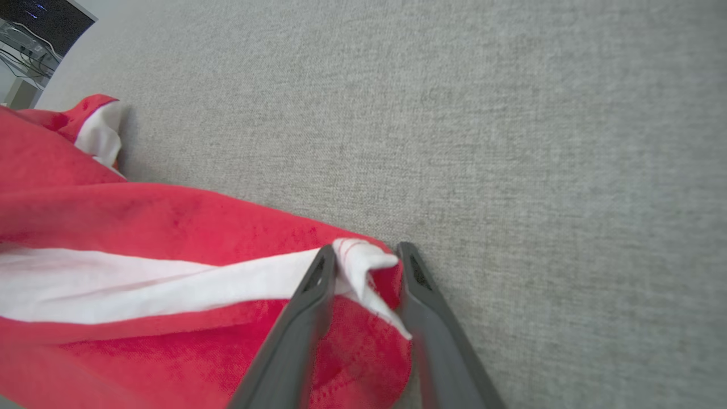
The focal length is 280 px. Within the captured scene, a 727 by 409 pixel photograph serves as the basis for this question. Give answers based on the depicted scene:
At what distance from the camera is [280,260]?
0.375ft

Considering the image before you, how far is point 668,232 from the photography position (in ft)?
0.23

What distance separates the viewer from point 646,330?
67 mm

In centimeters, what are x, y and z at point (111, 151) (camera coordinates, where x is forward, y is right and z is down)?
(19.6, -18.1, -5.5)

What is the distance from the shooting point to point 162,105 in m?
0.19

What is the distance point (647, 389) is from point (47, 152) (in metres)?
0.29

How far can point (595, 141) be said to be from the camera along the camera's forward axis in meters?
0.08

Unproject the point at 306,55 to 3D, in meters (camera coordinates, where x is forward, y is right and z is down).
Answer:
(0.144, -0.029, -0.089)

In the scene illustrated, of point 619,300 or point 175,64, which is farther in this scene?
point 175,64

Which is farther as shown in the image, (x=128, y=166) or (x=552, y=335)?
(x=128, y=166)

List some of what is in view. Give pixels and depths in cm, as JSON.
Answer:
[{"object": "garment", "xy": [141, 226], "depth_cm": 13.7}]

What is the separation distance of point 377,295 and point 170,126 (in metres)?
0.18

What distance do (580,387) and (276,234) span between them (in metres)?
0.11

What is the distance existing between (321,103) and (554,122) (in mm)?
94

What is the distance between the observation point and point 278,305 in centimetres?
11.4

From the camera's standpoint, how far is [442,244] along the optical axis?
0.302 feet

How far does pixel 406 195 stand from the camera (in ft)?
0.33
